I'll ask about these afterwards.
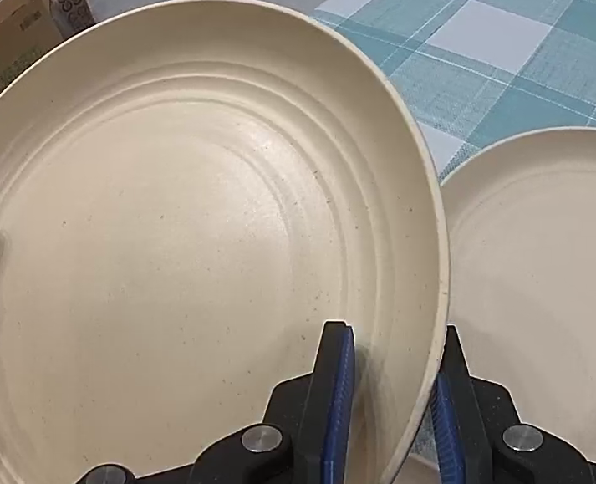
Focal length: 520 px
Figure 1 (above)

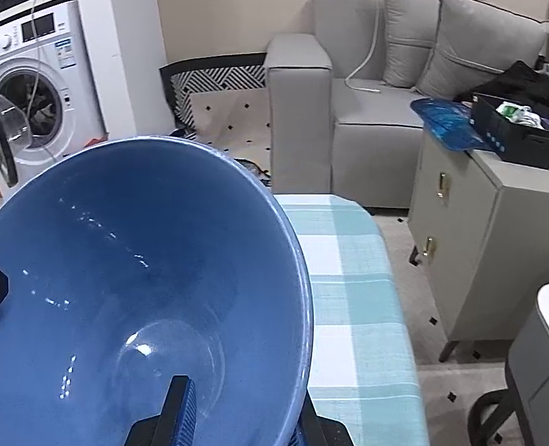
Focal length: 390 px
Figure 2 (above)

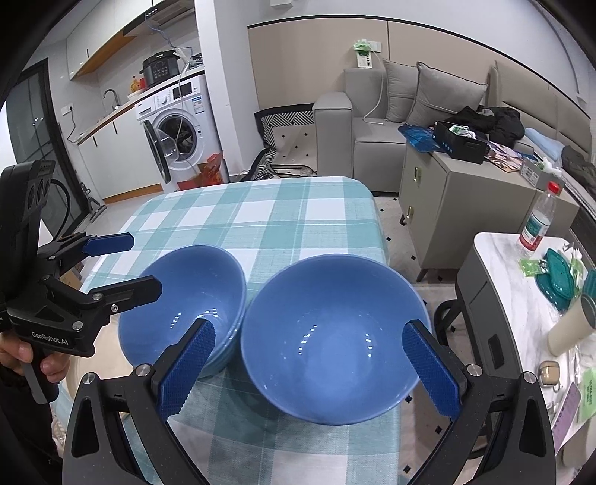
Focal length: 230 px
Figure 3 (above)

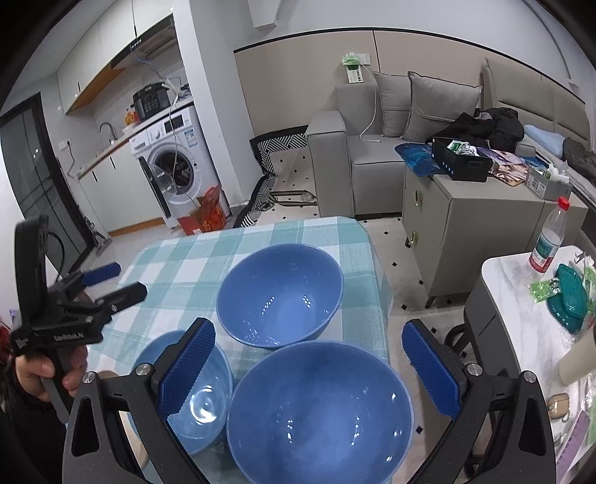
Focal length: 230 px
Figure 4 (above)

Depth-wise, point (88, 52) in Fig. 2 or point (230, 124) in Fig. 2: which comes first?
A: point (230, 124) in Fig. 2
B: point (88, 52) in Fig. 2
B: point (88, 52) in Fig. 2
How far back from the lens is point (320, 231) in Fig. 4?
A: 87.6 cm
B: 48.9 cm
B: 48.9 cm
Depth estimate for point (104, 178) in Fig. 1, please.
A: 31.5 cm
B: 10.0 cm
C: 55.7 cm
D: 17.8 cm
D: 17.8 cm
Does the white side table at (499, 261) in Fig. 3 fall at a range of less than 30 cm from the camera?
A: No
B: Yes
A: No
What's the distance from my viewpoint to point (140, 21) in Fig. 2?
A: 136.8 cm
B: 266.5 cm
A: 136.8 cm
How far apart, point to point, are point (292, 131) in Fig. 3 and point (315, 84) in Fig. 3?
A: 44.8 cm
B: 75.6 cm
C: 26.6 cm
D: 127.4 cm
A: 44.8 cm
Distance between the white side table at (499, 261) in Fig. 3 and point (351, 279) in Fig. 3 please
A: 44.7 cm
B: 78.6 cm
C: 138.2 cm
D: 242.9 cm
A: 44.7 cm
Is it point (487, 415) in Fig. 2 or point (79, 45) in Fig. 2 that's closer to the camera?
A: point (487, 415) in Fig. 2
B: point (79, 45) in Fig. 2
A: point (487, 415) in Fig. 2
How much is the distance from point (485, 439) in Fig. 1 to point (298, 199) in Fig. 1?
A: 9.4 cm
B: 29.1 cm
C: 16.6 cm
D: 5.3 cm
A: 9.4 cm
